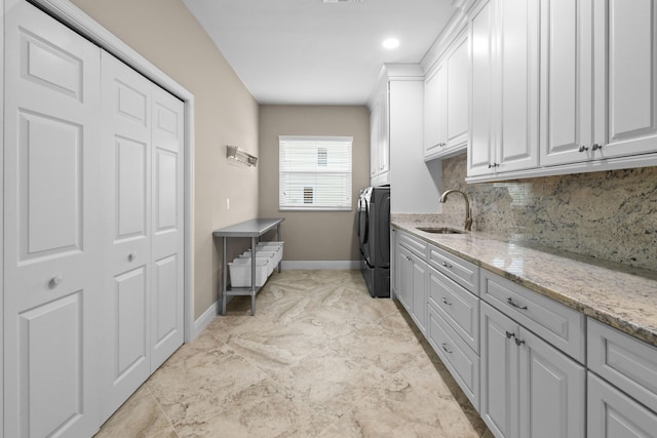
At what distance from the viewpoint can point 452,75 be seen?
2762 mm

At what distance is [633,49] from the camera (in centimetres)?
108

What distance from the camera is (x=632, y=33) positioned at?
3.55 ft

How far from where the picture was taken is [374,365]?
220cm

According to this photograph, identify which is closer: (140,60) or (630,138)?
(630,138)

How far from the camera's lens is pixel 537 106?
5.25 feet

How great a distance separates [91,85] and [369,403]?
2178 millimetres

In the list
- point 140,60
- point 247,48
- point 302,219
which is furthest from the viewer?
point 302,219

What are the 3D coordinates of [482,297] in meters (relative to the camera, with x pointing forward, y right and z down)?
(1.51, 0.74, 0.38)

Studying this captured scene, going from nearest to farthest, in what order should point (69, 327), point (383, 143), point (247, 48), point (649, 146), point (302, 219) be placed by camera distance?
1. point (649, 146)
2. point (69, 327)
3. point (247, 48)
4. point (383, 143)
5. point (302, 219)

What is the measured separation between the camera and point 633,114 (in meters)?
1.09

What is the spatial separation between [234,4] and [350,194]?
3.20 metres

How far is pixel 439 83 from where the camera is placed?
3.05 m

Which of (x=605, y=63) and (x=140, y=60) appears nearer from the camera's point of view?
(x=605, y=63)

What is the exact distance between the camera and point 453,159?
11.0ft

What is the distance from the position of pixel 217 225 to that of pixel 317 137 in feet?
8.43

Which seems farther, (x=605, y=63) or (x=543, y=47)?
(x=543, y=47)

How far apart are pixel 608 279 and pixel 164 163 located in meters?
2.47

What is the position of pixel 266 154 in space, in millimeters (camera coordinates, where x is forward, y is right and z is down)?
(5133, -1015, -1057)

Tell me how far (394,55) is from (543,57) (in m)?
2.06

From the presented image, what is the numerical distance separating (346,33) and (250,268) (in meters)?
2.43

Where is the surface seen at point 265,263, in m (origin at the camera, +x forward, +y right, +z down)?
(3.57, -0.72, 0.50)

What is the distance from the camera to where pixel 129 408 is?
1.74 metres
